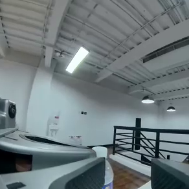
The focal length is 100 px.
| est. distance the surface at (148, 38) to the surface at (136, 105) | 10.9 feet |
| d(the surface at (58, 41), the surface at (64, 112)) | 6.7 feet |
| the surface at (58, 41) depth | 8.1 feet |
| est. distance the surface at (64, 109) to the surface at (76, 72) | 4.4 feet |
| the surface at (136, 105) z-depth | 14.5 feet |
| camera depth of the surface at (138, 121) | 9.9 feet |
| depth at the surface at (148, 38) | 5.9 feet |
| distance camera to the surface at (64, 112) | 10.6 feet |
